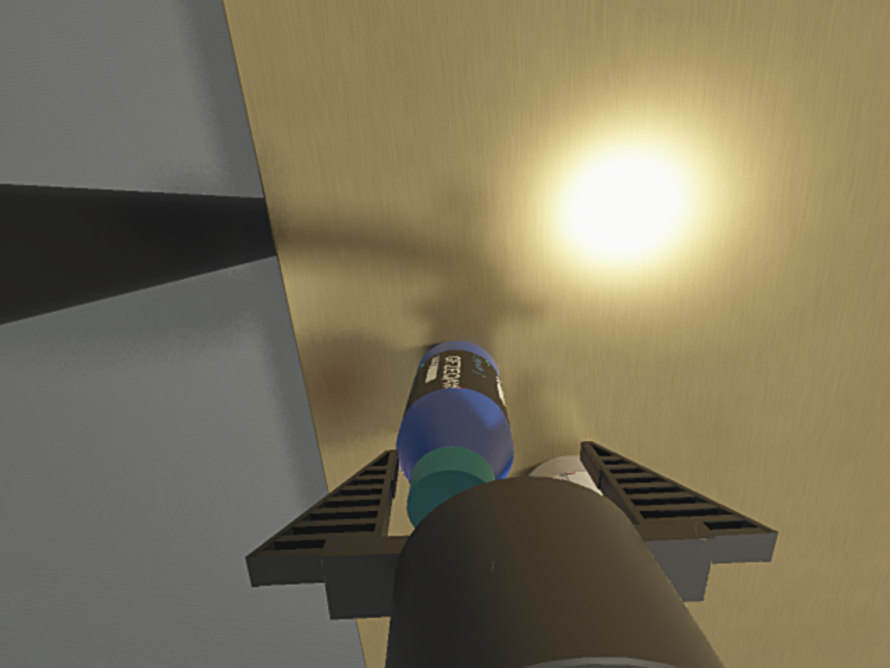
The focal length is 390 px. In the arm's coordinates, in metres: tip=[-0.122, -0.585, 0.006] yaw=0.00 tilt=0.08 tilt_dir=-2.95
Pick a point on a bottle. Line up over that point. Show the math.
Bottle: at (452, 427)
Spot straight below the gripper: (489, 447)
Gap right in the image ~ -0.013 m
Gap up in the image ~ 0.007 m
Image right, in the arm's axes = (cos(yaw), sin(yaw)) = (cos(0.00), sin(0.00)) = (1.000, 0.000)
Image up, in the arm's axes = (-sin(yaw), cos(yaw)) = (0.000, 1.000)
Move = gap right * image right + gap up * image up = -0.013 * (1.000, 0.000) + 0.007 * (0.000, 1.000) = (-0.013, 0.007) m
New position = tip + move = (-0.122, -0.585) + (-0.013, 0.007) = (-0.135, -0.578) m
Length of the move = sqrt((-0.013)**2 + 0.007**2) = 0.015 m
Lined up before the move (within 0.02 m)? 0.015 < 0.02, so yes
